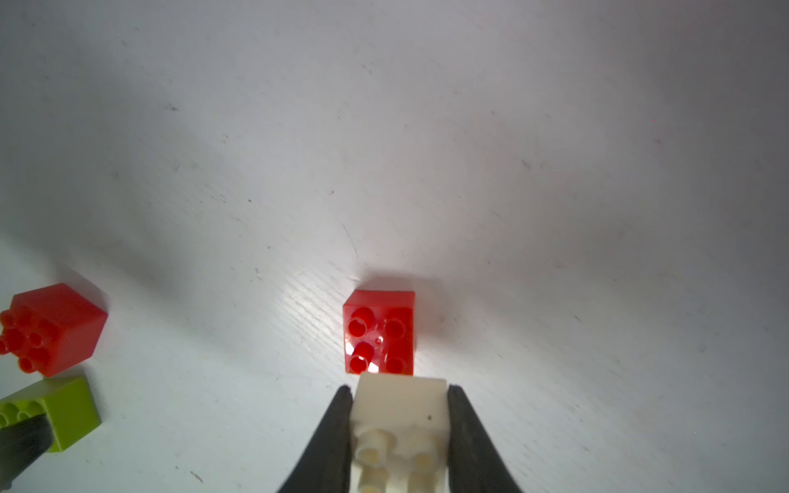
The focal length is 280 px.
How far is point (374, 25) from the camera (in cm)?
11.6
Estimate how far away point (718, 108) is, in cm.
11.3
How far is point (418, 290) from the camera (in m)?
0.136
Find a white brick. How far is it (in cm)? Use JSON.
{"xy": [400, 410], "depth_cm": 8.4}
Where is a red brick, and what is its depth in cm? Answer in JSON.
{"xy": [379, 332], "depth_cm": 12.1}
